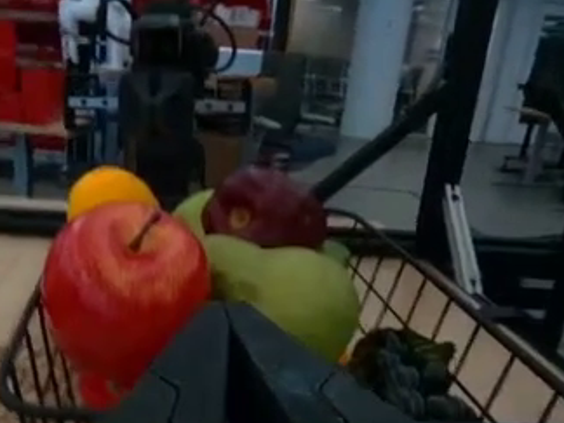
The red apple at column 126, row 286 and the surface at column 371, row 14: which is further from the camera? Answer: The surface at column 371, row 14
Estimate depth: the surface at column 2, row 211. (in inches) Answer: 29.4 in
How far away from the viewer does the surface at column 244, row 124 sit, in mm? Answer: 582 mm
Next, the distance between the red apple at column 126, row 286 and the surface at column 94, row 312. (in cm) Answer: 1.7 cm
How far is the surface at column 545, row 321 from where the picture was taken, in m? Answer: 0.873 m
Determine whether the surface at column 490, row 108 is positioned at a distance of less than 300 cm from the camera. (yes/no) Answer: No
